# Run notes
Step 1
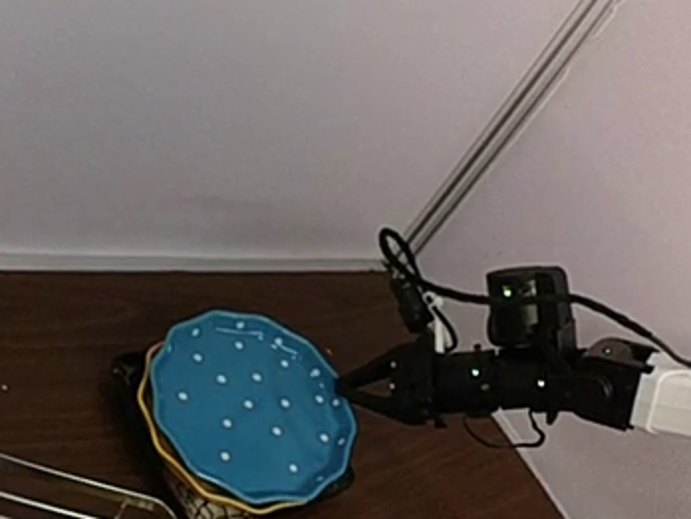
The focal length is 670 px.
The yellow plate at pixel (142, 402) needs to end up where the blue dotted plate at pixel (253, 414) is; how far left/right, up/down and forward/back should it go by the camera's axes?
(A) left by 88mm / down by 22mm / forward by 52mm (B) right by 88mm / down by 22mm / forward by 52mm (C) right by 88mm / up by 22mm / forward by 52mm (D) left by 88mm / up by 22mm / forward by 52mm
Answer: (B)
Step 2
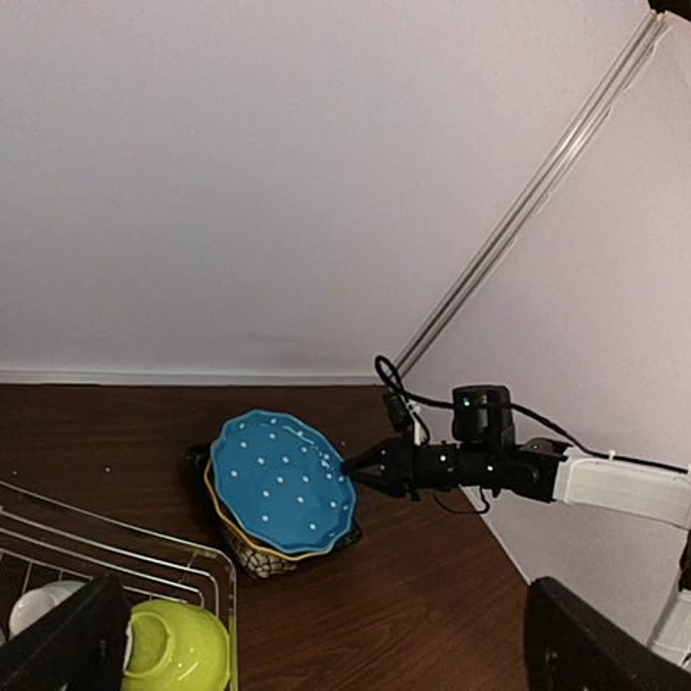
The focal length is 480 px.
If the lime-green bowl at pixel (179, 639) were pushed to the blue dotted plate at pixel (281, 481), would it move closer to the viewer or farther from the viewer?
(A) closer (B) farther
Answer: (B)
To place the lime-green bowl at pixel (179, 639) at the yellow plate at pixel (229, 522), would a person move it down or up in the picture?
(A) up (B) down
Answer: (A)
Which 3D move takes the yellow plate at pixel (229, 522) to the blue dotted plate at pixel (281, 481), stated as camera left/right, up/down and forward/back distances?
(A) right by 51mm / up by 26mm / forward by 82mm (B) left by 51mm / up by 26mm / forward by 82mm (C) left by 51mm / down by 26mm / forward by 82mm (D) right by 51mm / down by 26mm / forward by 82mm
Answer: (A)
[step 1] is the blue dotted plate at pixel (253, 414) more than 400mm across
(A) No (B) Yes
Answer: (A)
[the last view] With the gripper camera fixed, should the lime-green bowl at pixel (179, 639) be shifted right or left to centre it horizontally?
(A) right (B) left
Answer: (A)
